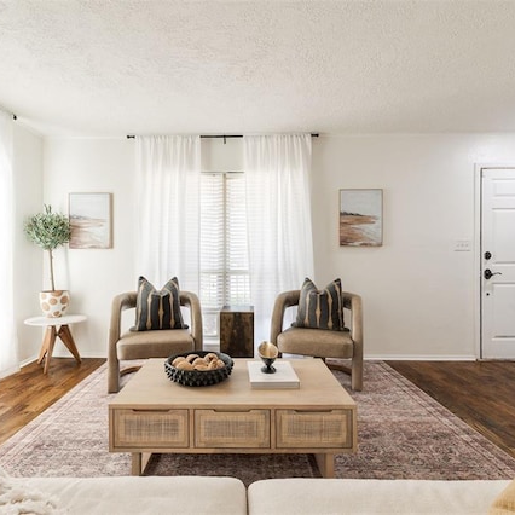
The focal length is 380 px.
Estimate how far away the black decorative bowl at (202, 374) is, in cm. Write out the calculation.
Endpoints: (164, 367), (233, 367)
True span ≈ 37.9 cm
Apparent span = 233 - 164 = 69 px
Distance = focal length × true span / apparent span = 380 × 37.9 / 69 = 208.7 cm
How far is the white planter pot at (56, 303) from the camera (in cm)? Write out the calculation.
Endpoints: (39, 303), (68, 303)
True span ≈ 30.1 cm
Apparent span = 68 - 39 = 29 px
Distance = focal length × true span / apparent span = 380 × 30.1 / 29 = 394.4 cm
